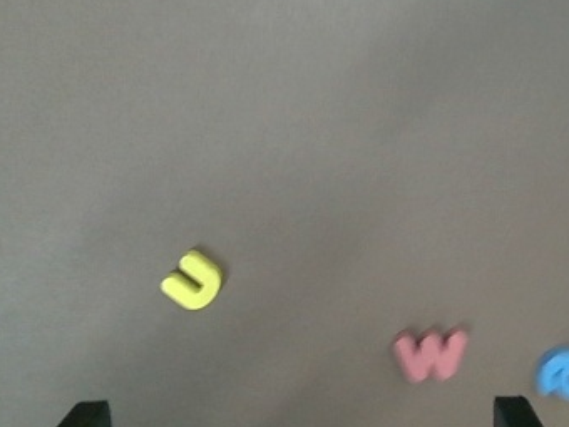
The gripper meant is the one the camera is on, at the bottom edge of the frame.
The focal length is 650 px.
how far ahead of the gripper tips is the pink zigzag letter along its axis
Measure in mm. Roughly is fine.
Answer: 159
Left/right offset of the pink zigzag letter with respect to the end effector (mm)? Roughly is fine. Count left as positive.
Answer: -57
